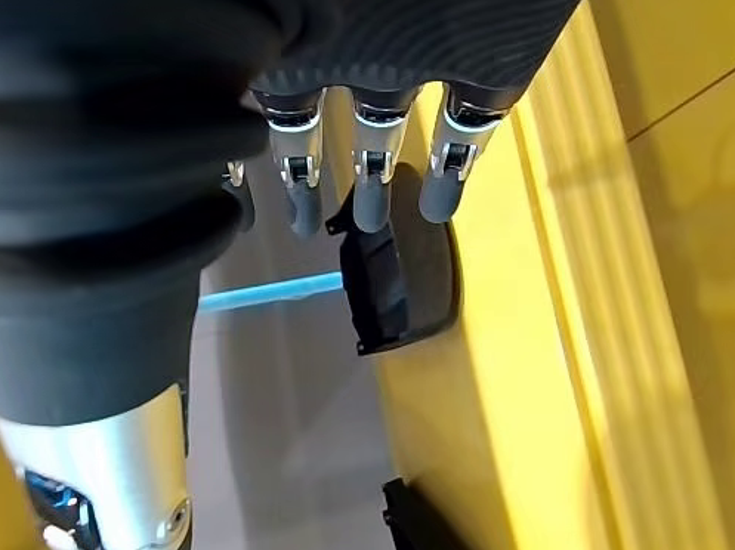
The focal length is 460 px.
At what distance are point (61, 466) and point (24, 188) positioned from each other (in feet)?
0.16

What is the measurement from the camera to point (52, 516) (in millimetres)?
79

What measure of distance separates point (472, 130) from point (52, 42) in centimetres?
11.5

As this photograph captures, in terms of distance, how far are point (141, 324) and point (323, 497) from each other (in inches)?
28.57

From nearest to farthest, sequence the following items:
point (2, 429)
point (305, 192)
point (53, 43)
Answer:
point (53, 43) → point (2, 429) → point (305, 192)

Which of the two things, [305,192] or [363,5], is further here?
[305,192]

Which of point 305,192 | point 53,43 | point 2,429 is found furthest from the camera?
point 305,192

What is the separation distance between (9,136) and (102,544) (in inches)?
3.06

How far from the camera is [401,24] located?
78mm

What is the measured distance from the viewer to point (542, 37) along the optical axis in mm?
86

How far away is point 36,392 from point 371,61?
0.07 meters

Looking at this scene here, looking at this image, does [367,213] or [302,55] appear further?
[367,213]

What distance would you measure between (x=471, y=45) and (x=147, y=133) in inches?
2.40

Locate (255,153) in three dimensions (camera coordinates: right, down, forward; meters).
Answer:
(-0.015, -0.016, 0.062)

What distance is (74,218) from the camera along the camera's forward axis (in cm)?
4.8

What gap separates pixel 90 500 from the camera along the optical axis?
0.08 meters

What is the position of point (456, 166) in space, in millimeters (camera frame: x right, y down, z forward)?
(30, -36, 160)

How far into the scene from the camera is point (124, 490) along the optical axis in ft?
0.25

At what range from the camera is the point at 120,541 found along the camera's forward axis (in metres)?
0.08

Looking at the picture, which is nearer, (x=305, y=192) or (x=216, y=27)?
(x=216, y=27)

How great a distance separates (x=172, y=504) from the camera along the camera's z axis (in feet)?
0.28

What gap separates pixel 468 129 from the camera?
0.449 feet

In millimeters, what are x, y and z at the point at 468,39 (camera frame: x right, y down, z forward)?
(17, -40, 84)
